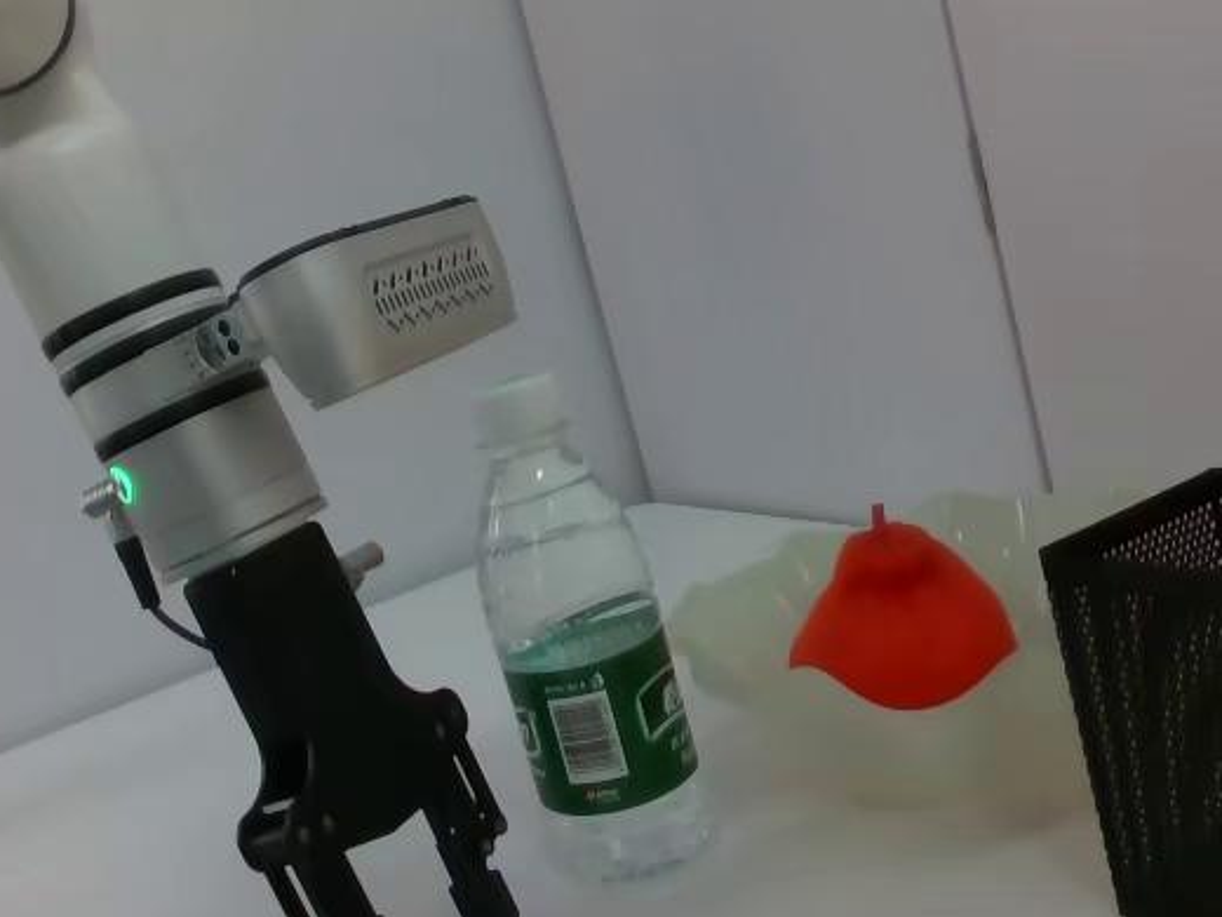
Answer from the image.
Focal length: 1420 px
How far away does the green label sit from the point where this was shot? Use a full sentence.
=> The camera's distance to the green label comes out to 0.480 metres.
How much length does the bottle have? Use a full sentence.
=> The overall length of the bottle works out to 0.176 metres.
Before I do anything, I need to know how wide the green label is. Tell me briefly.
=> Edge to edge, the green label spans 0.057 metres.
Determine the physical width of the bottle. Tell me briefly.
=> The bottle is roughly 0.057 metres across.
